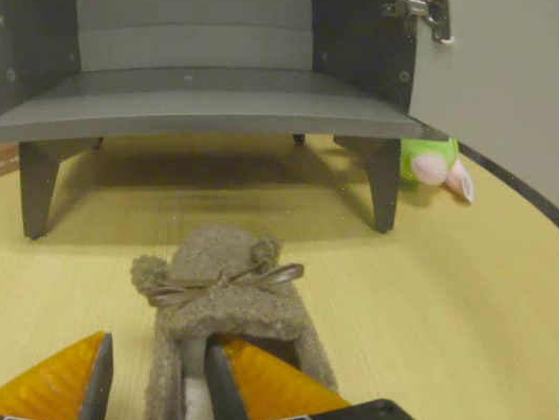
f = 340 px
Tell me how far into the scene the shoe cabinet at 194,104 sits, measured from the camera. Report lengths in inches. No need to be exact. Spell it out.
=> nine inches
What depth would a depth sensor at the camera report for the spot at pixel 20,222? Report lengths in inches. No need to be exact. Spell it out.
=> eleven inches
How far away from the viewer does the spot at pixel 302,418 sit? Report lengths in inches. No need to be exact. Spell it out.
=> three inches
Tell me: the spot at pixel 50,88 or the spot at pixel 72,126, which is nearer the camera?
=> the spot at pixel 72,126
Report the depth difference of the spot at pixel 343,181 with respect to the spot at pixel 353,51. Report lengths in inches. No need to be exact. Spell it out.
=> four inches
Distance between the shoe cabinet at 194,104 and the spot at pixel 343,181 please
Report lengths in inches. No need to be exact. Spell it out.
=> ten inches
